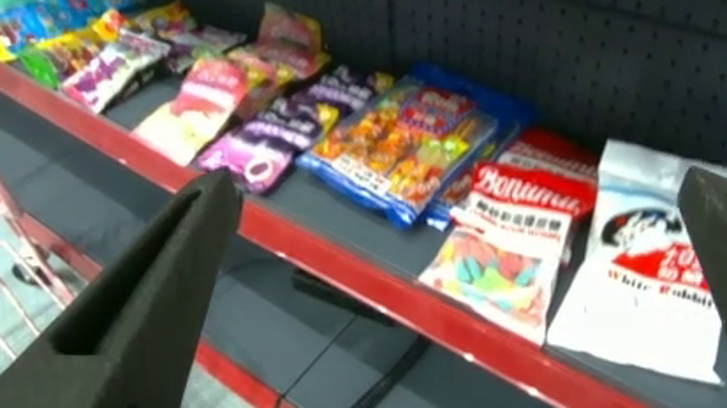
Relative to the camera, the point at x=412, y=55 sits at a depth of 76.0 cm.
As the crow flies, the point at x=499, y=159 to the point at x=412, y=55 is 20.8 cm.
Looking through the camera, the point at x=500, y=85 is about 69.8 cm away.
